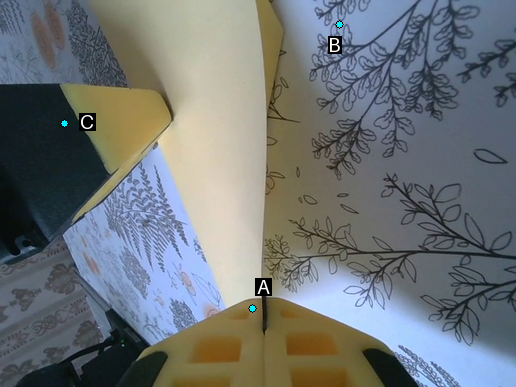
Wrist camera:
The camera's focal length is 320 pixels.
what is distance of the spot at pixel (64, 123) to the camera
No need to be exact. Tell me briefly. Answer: Roughly 11 cm.
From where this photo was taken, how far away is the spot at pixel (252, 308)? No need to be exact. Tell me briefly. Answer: About 8 cm.
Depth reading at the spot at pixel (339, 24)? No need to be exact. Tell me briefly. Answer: That's 7 cm.
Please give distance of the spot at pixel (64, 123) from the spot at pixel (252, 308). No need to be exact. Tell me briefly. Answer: Best guess: 9 cm.
